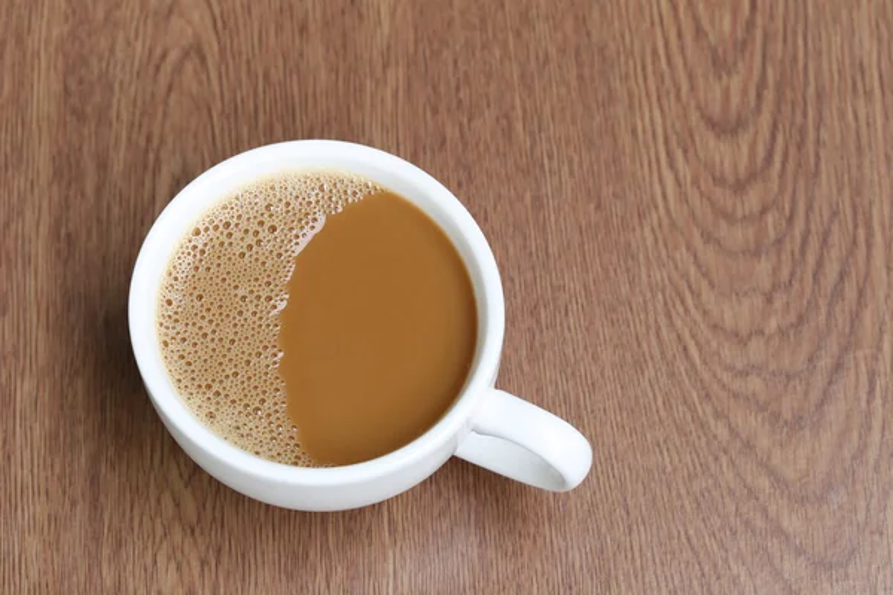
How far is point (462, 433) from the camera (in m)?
0.476
